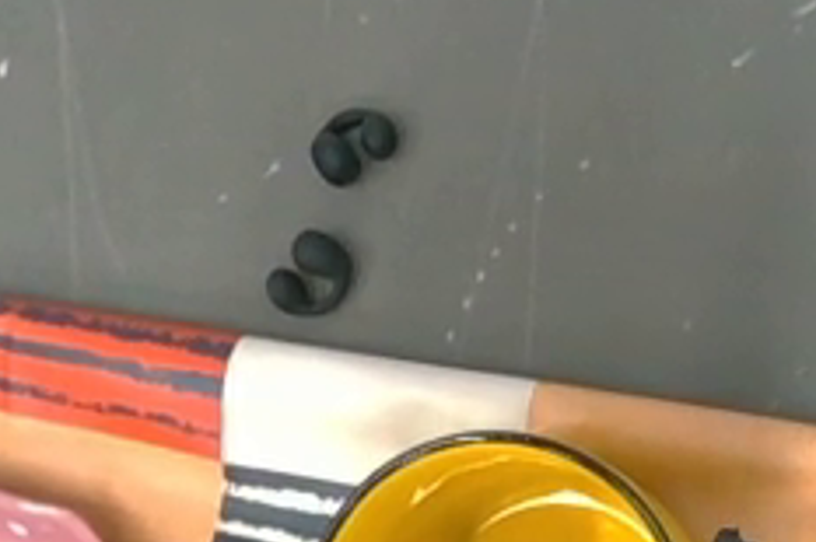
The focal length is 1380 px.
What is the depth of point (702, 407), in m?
0.367
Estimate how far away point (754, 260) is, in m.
0.379
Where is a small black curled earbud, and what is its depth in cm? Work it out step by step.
Location: (306, 291)
Endpoints: (288, 312), (339, 241)
Size in the image = sqrt((339 - 288)^2 + (312 - 241)^2) = 87 px
True size: about 2.7 cm
Depth = focal length * true size / size in the image = 1380 * 2.7 / 87 = 42.8 cm
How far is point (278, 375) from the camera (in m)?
0.408
